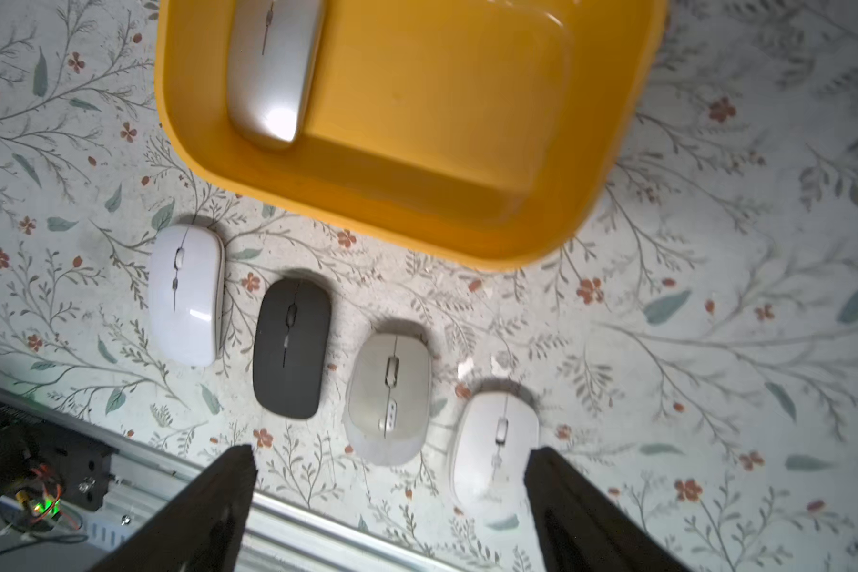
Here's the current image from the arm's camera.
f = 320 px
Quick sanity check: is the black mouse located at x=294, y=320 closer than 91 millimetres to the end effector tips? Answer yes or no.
no
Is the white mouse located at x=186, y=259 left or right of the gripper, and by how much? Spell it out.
left by one hundred sixty-three millimetres
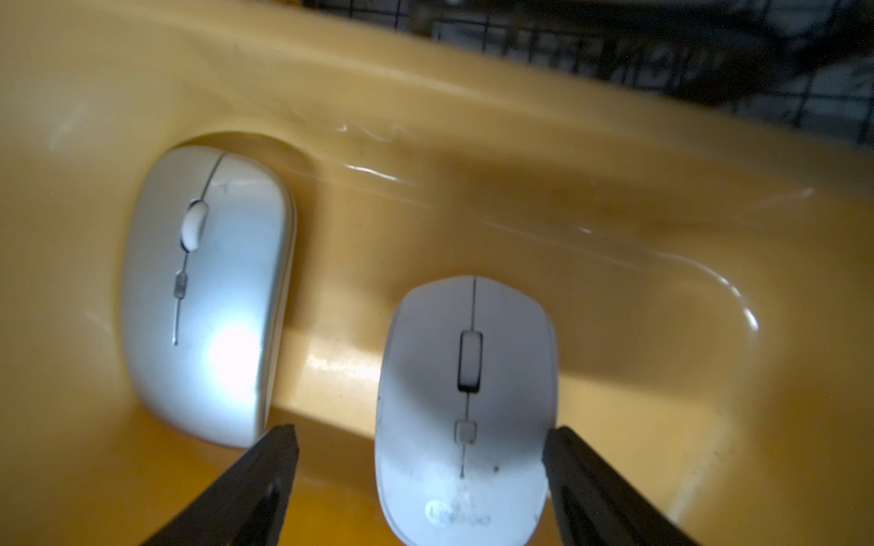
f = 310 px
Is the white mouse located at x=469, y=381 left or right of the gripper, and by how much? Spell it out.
right by thirteen millimetres
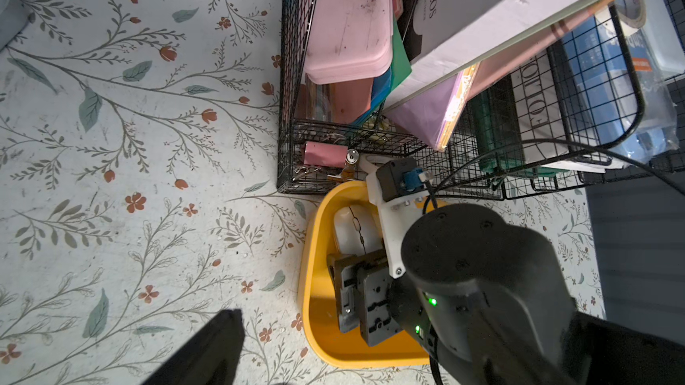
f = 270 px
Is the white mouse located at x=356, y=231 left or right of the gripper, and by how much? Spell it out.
right by five millimetres
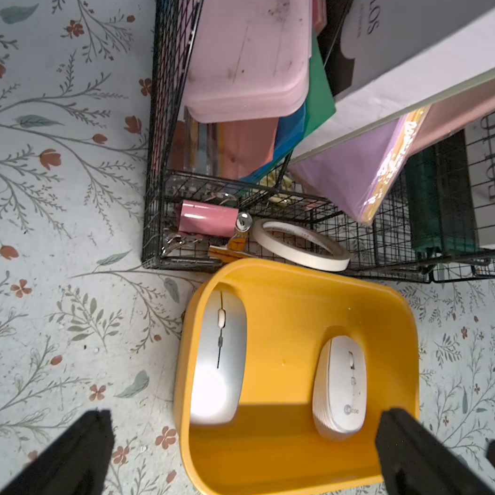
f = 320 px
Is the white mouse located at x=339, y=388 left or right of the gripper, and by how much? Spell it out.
right by one hundred millimetres
